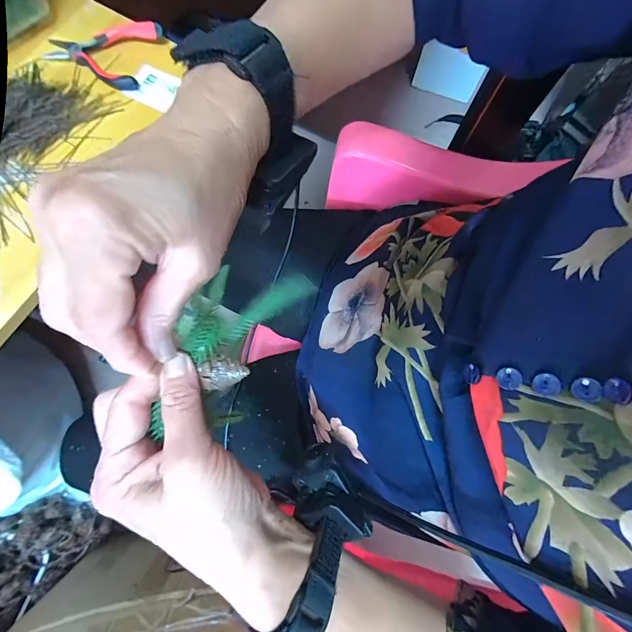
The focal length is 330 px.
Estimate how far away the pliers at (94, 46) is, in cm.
38.9
